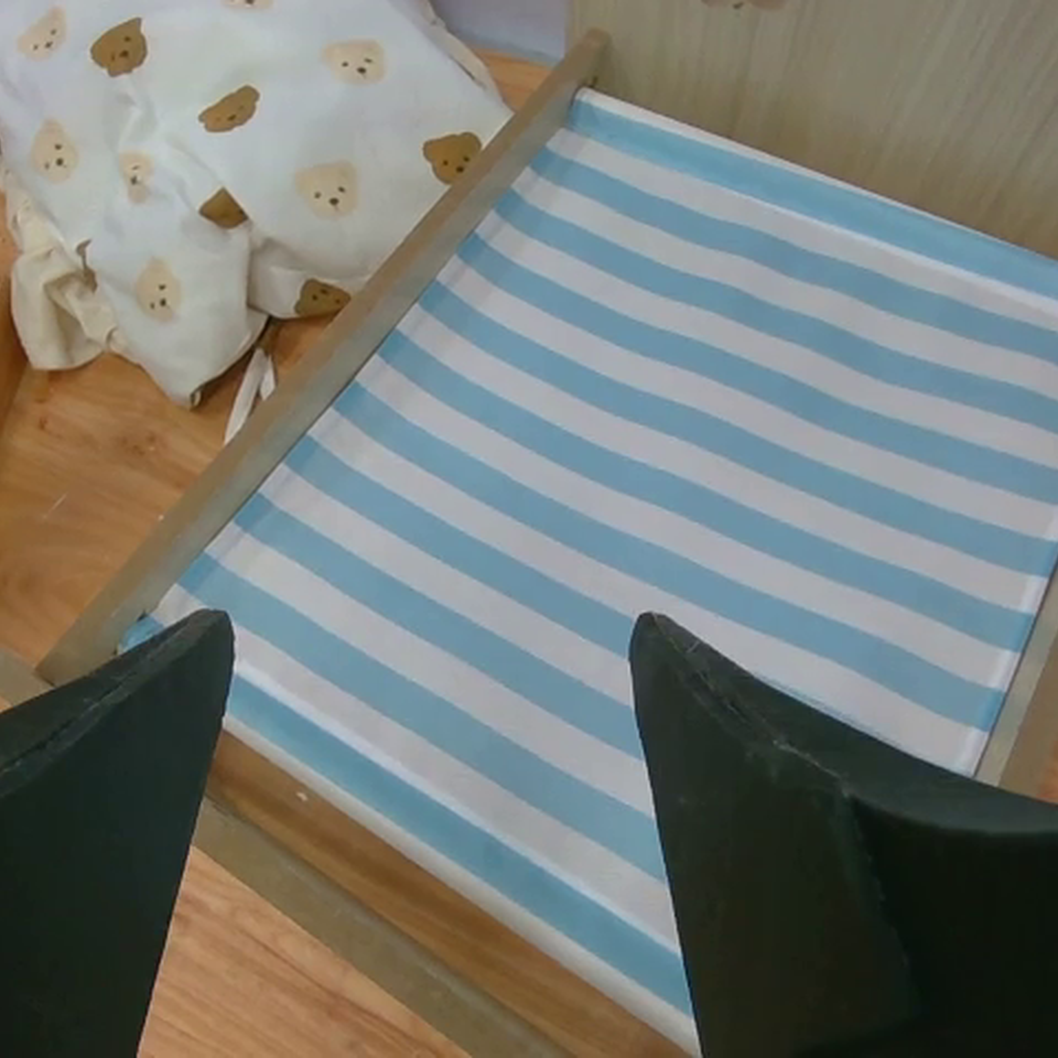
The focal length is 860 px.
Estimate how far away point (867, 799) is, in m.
0.071
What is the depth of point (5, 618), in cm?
50.0
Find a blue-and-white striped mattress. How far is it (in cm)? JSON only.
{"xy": [693, 419], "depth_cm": 44.1}
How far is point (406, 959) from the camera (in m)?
0.278
